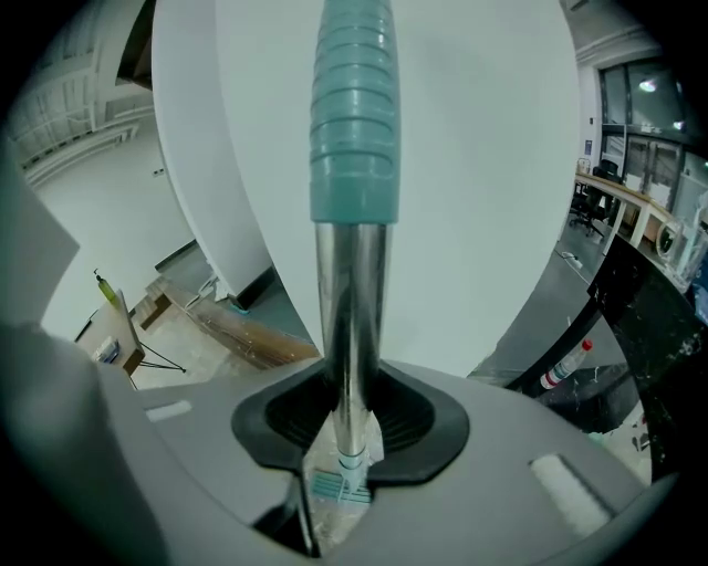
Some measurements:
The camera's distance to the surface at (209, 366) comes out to 62 centimetres.
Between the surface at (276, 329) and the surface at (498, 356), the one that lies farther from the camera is the surface at (276, 329).
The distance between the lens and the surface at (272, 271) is 104 centimetres.
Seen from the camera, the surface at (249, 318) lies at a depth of 83 centimetres.
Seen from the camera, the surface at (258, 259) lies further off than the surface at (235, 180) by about 25 centimetres.
